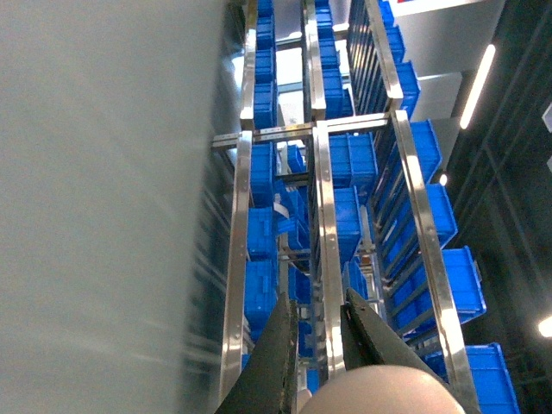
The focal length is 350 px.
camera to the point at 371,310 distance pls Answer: Estimated at 83 millimetres.
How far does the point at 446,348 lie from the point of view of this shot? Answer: I'd estimate 1603 millimetres.
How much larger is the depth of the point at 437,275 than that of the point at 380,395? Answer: About 1684 millimetres further away.
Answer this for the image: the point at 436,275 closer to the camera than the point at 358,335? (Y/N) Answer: N
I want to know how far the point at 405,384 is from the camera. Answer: 62 millimetres or so.
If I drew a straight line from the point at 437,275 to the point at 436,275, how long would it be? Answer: Looks like 4 millimetres.
